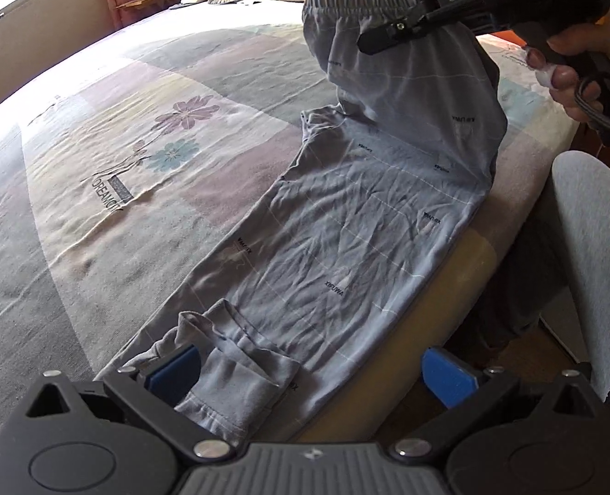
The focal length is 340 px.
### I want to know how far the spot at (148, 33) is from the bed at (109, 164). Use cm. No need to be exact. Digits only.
86

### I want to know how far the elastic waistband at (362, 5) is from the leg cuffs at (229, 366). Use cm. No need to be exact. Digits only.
28

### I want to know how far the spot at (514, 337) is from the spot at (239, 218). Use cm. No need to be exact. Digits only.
52

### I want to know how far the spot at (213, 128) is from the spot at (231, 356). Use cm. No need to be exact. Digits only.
33

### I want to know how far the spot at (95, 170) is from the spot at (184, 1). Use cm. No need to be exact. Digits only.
143

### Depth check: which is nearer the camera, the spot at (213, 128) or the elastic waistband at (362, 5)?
elastic waistband at (362, 5)

